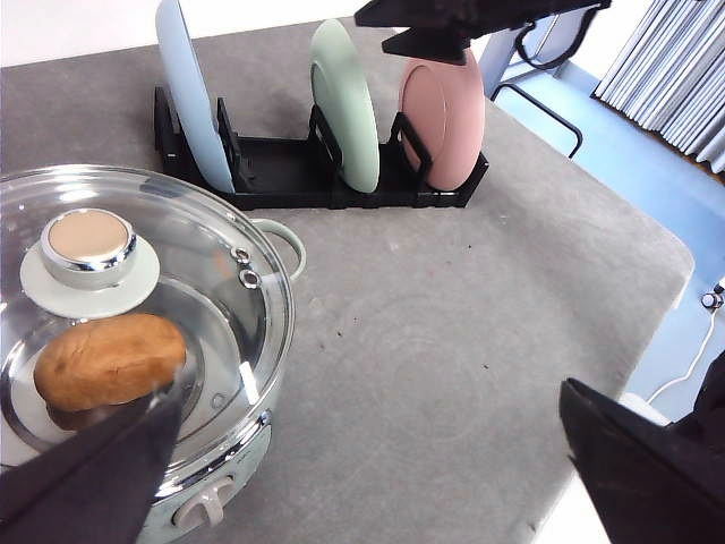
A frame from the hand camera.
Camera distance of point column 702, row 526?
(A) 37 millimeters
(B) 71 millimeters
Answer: B
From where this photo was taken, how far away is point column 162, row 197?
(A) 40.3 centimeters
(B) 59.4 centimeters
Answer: A
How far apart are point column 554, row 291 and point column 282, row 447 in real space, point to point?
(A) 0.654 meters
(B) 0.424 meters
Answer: B
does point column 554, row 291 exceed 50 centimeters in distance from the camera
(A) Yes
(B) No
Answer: A
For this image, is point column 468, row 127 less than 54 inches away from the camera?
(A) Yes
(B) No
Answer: A
